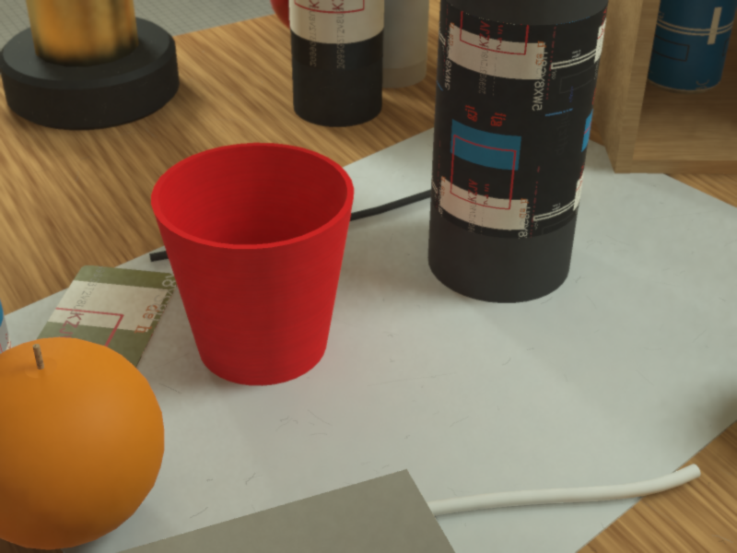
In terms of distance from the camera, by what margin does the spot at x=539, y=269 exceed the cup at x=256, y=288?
8.9 cm

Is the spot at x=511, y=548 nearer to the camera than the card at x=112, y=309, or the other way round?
the spot at x=511, y=548

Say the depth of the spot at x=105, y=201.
63.1 cm

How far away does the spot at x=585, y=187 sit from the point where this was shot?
64.5 cm

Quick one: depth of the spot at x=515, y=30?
46.6 cm

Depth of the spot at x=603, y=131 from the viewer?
68.8 cm

